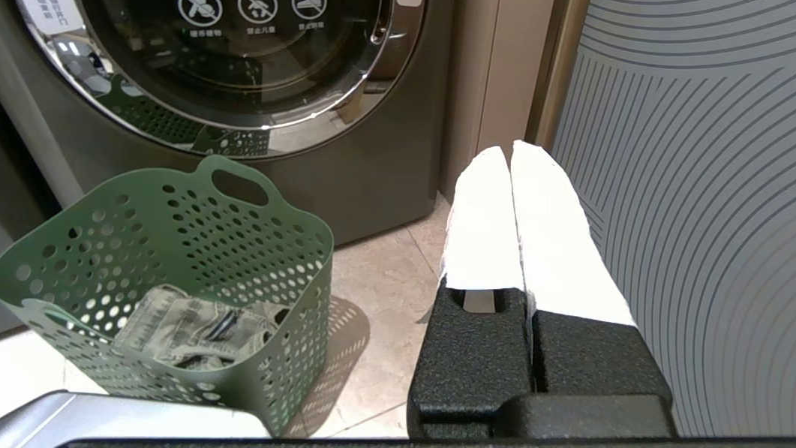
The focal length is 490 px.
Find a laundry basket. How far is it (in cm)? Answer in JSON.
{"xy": [173, 239], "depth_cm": 85.5}
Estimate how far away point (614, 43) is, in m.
0.528
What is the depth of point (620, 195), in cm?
58.4
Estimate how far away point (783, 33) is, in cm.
38.5
